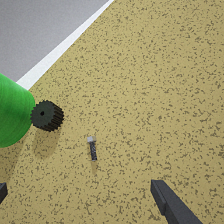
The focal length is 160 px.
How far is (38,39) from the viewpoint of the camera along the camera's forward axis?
1677 mm

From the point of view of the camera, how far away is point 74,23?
1613 mm

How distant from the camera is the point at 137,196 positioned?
0.469ft

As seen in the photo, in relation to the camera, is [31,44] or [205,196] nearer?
[205,196]

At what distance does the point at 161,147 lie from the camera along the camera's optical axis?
0.151 metres

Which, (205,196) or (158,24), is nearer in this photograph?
(205,196)

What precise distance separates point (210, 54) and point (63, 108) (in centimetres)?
16.9

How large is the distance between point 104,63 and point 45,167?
13.8 centimetres

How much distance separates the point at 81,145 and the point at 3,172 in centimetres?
10.2

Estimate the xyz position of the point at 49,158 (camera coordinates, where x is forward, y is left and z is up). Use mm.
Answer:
(176, 69, -51)

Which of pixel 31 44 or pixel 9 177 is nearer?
pixel 9 177

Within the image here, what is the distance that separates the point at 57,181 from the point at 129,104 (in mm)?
110

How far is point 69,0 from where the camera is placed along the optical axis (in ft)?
5.779

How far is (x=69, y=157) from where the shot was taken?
0.170m

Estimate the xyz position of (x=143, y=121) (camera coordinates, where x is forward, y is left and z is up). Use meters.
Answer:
(0.164, -0.031, -0.010)

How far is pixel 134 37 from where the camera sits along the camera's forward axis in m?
0.201

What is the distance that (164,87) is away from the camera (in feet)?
0.558
